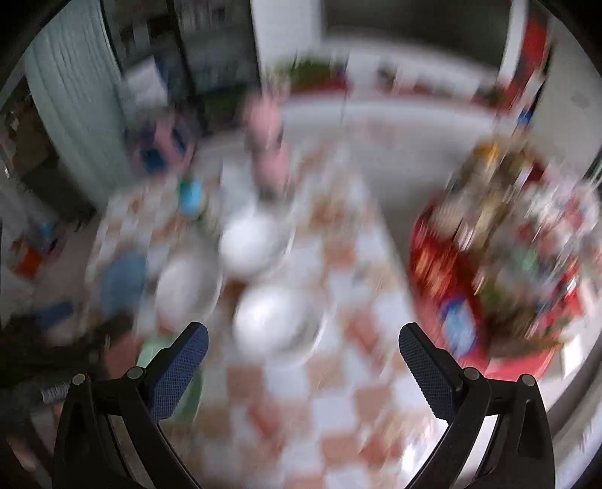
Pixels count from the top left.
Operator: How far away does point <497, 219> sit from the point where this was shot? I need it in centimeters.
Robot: about 51.1 cm
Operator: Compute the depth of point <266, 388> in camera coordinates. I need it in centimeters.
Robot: about 31.1 cm
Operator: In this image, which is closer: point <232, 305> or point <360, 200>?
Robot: point <232, 305>
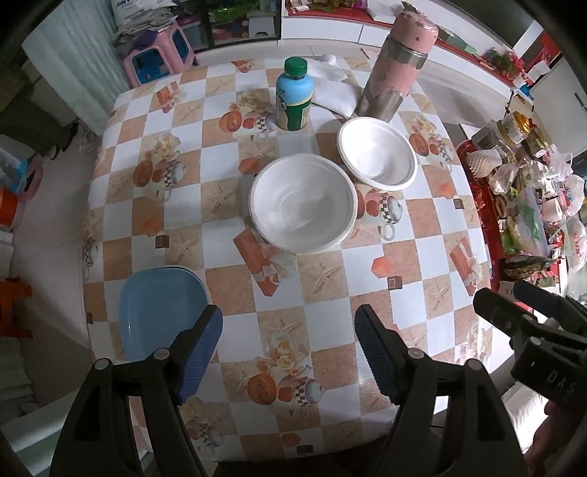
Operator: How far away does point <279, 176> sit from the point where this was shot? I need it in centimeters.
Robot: about 28.7 cm
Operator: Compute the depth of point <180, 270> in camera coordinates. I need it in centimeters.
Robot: about 25.8 cm
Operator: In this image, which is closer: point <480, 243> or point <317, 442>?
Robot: point <317, 442>
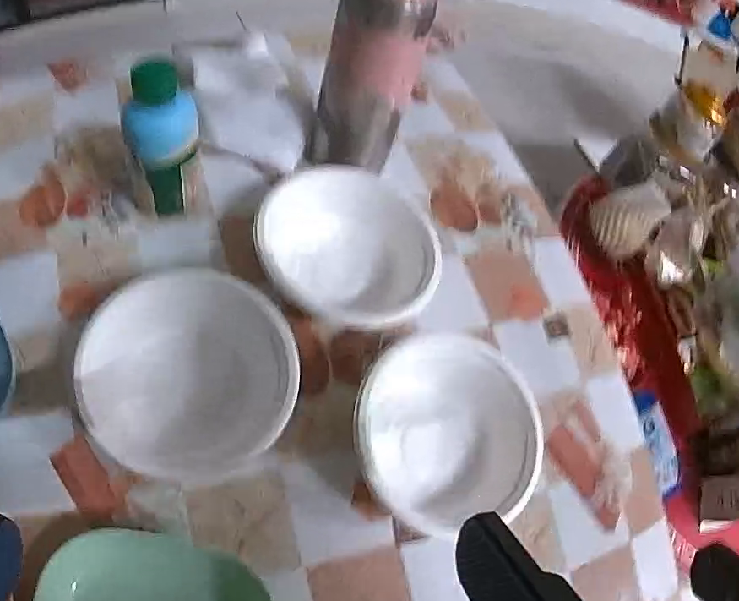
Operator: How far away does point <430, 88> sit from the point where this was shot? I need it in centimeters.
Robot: about 53.5 cm
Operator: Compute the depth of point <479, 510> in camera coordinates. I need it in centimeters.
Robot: about 31.2 cm
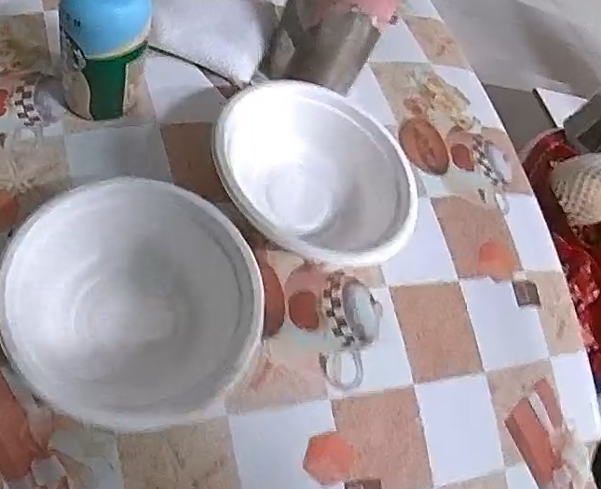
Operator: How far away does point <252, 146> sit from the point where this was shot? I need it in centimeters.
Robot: about 36.7 cm
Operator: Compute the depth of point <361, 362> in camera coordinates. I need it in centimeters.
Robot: about 34.8 cm
